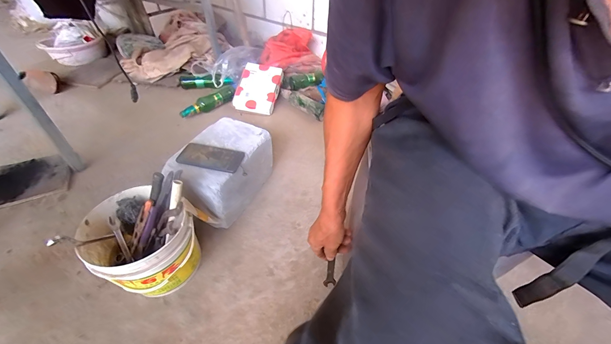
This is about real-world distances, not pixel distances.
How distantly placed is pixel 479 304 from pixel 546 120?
0.482ft

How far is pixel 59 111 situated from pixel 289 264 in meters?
1.26

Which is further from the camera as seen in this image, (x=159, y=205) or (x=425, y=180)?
(x=159, y=205)

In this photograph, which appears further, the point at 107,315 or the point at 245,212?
the point at 245,212

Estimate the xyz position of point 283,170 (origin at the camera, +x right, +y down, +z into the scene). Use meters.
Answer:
(-0.077, -0.005, 0.919)

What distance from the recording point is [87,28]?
1368 mm

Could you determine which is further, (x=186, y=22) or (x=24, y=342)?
(x=186, y=22)

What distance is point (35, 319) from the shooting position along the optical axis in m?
0.57

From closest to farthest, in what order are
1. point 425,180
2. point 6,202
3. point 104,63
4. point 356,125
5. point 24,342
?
1. point 425,180
2. point 356,125
3. point 24,342
4. point 6,202
5. point 104,63

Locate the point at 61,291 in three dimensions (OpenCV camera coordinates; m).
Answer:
(-0.572, 0.281, 0.604)

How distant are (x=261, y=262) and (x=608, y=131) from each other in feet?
2.16

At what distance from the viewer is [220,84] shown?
1243mm

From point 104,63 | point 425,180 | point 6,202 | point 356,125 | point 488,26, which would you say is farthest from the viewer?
point 104,63

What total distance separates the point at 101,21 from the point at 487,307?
6.504ft

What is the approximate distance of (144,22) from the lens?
142.2 centimetres

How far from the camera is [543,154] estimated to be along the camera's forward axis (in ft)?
0.72

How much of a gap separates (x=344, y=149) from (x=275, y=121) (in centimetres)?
75.1

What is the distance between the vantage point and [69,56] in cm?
130.4

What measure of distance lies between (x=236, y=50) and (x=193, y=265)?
1.01 meters

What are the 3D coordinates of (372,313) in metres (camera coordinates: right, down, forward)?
(0.041, 0.087, 0.158)

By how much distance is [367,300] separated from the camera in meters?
0.17

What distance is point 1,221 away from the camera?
0.71 meters

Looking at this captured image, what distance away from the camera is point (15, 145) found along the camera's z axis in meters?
0.94
